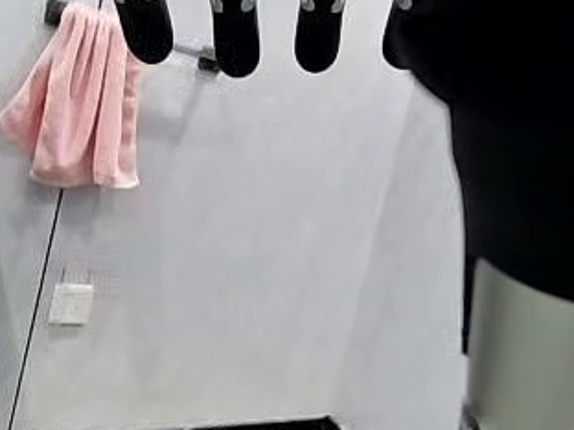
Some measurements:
Camera-to-pixel (265,335) range?
1.40 metres
From where the camera stands, is pixel (168,250) or pixel (322,282) closer?
pixel (168,250)
How far is pixel (76,425) from me, looking through this camera?
1.24 metres
Camera-to-pixel (133,335) range?
1.24 metres
Let me know the depth of pixel (124,234).
1.17 metres
